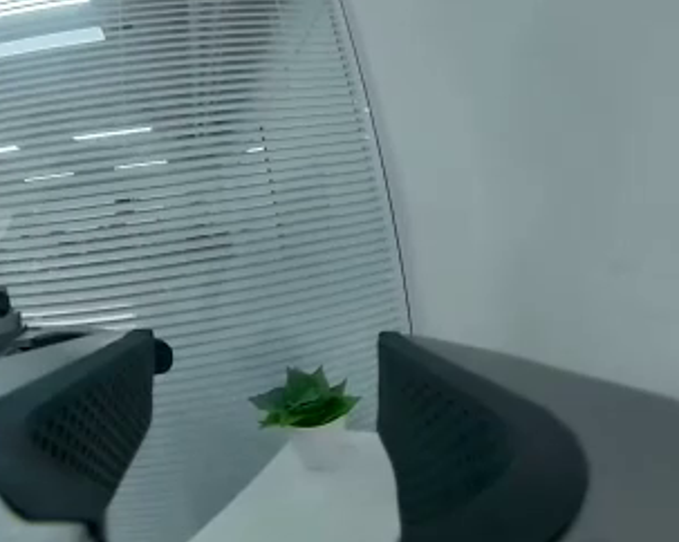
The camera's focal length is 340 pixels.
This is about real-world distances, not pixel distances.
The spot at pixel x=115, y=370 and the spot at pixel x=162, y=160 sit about sixty-four centimetres from each other.
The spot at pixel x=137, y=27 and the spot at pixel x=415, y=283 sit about eighty-nine centimetres from each other.
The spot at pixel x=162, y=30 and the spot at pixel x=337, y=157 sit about fifty-one centimetres from each other.
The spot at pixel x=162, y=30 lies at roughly fifty-five centimetres from the camera.
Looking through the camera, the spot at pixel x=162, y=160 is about fifty-nine centimetres away.
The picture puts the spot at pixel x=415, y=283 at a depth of eighty-four centimetres.
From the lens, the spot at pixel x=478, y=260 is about seventy-two centimetres away.
